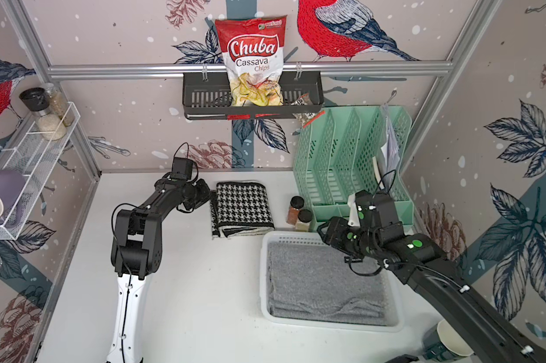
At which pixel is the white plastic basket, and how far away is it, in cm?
(266, 304), 80.5 cm
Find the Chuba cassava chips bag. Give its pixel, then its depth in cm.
(254, 75), 86.6 cm
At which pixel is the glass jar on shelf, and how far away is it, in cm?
(57, 101), 86.2 cm
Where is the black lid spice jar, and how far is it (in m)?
(51, 127), 0.845 m
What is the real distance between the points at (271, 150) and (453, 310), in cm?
86.1
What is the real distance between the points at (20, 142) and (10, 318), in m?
0.452
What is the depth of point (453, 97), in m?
0.987
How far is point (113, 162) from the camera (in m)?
1.251
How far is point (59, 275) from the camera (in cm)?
101.9
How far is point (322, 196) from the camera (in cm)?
114.2
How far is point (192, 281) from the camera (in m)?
0.955
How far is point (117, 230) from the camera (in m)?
0.666
